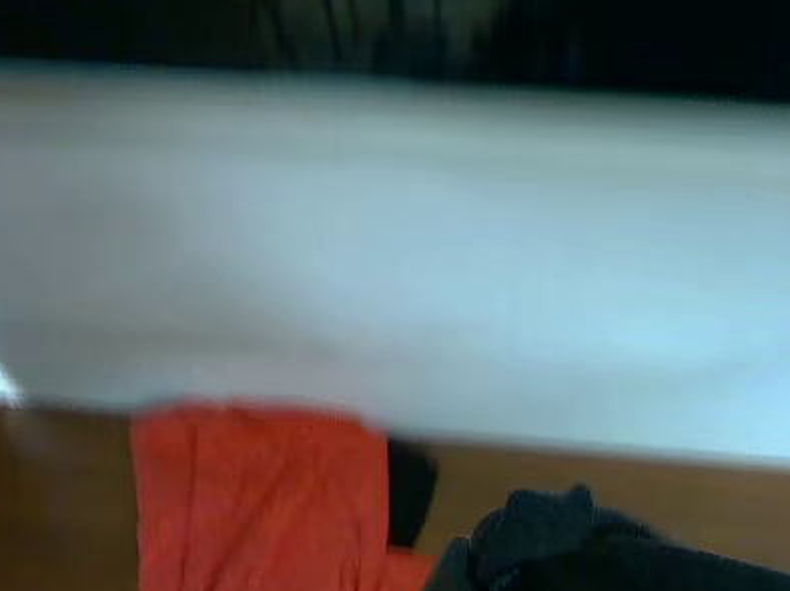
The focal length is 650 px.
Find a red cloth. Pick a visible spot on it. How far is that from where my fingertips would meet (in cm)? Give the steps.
Where the fingertips would meet: at (485, 570), depth: about 9.5 cm
Red cloth: at (277, 587), depth: about 59.2 cm
Ahead = object depth - fingertip depth = 59.2 - 9.5 = 49.7 cm
Right of the fingertips: about -19.4 cm
Down from the fingertips: about 19.3 cm
Total distance = sqrt(ahead^2 + right^2 + down^2) = sqrt(49.7^2 + (-19.4)^2 + 19.3^2) = 56.7 cm
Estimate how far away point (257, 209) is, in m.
0.534
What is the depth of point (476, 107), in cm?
49.6
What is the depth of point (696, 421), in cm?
69.2
